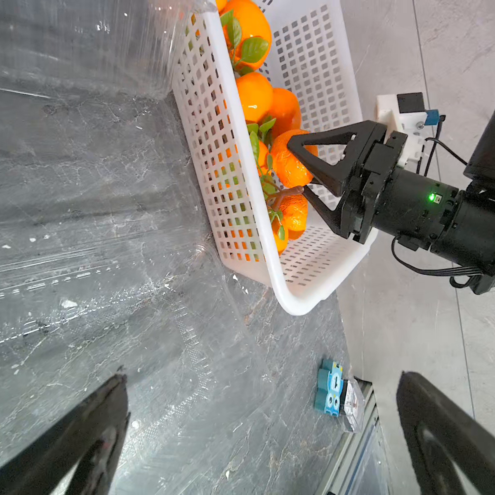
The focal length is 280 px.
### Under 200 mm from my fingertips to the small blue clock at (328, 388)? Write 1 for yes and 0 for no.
0

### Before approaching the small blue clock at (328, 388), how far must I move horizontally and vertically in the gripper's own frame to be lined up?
right: 97 mm / down: 294 mm

